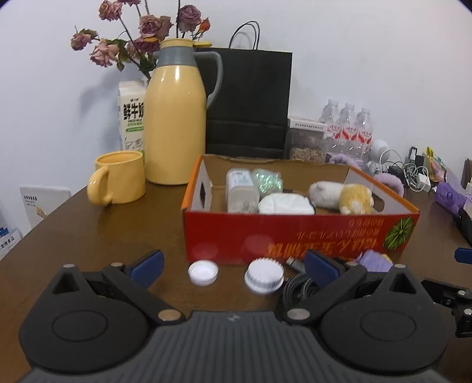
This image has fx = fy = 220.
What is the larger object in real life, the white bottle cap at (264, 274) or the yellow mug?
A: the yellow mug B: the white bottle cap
A

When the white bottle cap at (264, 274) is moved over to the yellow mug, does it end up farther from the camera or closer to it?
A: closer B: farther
B

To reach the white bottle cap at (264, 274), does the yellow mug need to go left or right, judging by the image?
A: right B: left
A

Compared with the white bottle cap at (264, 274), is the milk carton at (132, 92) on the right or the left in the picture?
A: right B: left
B

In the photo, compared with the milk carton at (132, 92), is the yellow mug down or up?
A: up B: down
B

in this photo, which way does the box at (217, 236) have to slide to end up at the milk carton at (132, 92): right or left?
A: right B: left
B

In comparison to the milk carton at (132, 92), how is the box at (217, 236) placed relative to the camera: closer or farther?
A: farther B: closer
B

